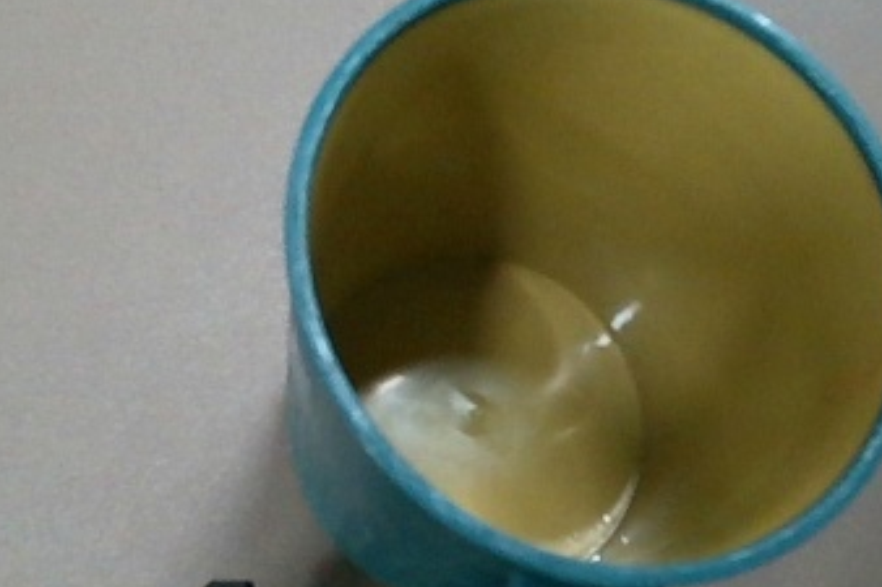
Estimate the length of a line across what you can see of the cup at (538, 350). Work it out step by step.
Physical size ≈ 7.0 cm
Endpoints: (294, 168), (796, 542)
Size in pixels = √((796 - 294)² + (542 - 168)²) = 626 px
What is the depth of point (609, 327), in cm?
19.8
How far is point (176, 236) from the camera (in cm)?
20.9
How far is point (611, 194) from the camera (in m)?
0.17
